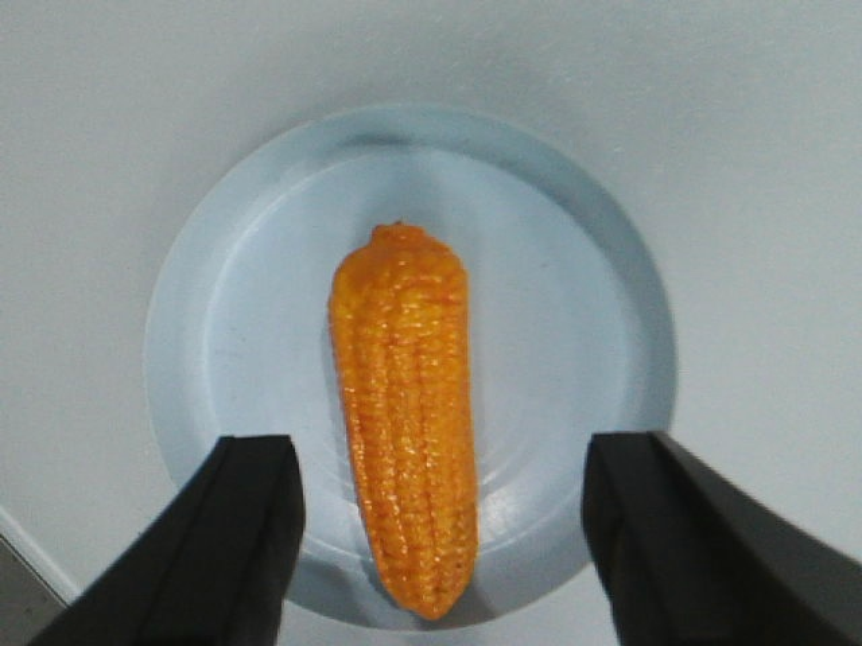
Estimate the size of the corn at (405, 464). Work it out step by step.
True size ≈ 12.8 cm
Endpoints: (394, 224), (413, 610)
Size in the image = √((413 − 394)² + (610 − 224)²) = 386 px
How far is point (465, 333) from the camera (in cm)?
20.9
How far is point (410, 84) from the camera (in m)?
0.230
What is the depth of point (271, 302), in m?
0.245
